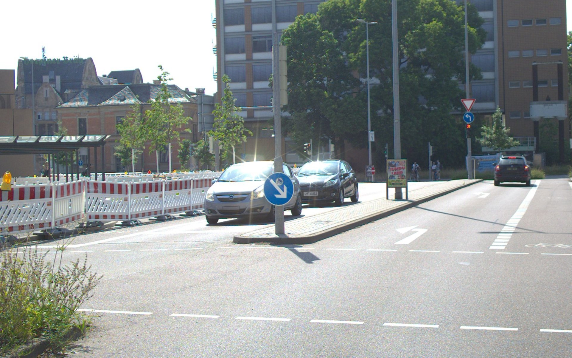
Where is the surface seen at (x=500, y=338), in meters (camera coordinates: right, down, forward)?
(1.87, 1.39, 8.80)

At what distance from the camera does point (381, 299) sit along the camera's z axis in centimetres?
1115

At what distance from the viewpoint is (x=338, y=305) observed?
1064 cm

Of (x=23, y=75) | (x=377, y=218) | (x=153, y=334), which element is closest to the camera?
(x=153, y=334)

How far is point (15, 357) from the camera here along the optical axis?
725 cm

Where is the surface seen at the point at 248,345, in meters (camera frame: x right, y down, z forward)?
(-0.30, 1.41, 8.57)

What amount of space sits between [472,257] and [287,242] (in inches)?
140

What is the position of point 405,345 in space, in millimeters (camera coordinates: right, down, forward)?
(997, 1384, 8382)

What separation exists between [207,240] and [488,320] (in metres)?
10.4

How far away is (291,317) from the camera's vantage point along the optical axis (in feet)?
32.2

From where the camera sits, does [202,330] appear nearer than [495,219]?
Yes

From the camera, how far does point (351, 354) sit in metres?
8.01

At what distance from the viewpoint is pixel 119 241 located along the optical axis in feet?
66.4

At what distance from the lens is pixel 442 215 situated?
84.9 feet

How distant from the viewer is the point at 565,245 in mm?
17398

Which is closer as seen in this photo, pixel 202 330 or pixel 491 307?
pixel 202 330

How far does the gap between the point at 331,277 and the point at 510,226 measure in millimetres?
10067

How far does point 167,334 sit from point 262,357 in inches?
50.9

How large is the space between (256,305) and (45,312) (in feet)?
9.22

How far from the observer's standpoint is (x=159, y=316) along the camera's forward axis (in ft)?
32.5

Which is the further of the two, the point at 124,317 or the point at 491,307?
the point at 491,307

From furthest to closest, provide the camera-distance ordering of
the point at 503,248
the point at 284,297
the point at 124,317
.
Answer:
the point at 503,248 > the point at 284,297 > the point at 124,317

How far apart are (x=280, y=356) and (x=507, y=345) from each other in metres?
1.94
